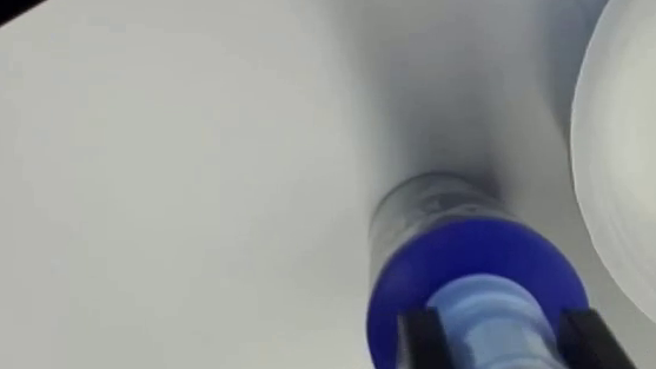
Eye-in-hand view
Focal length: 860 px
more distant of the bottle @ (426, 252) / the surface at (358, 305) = surface at (358, 305)
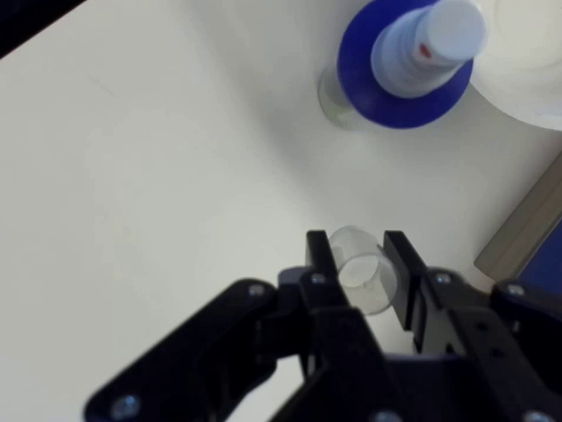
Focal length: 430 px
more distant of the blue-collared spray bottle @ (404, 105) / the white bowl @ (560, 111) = white bowl
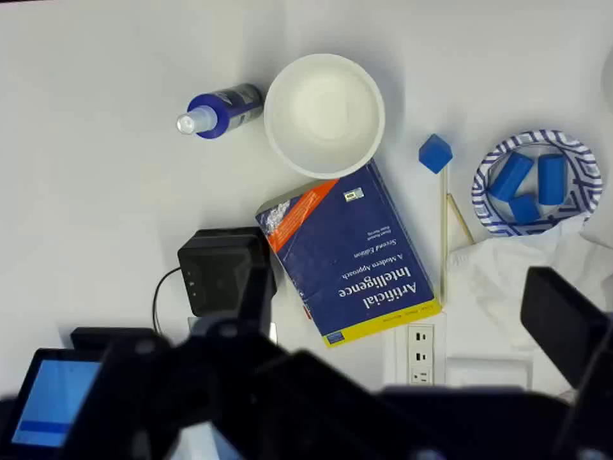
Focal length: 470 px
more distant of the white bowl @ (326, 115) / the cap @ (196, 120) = white bowl
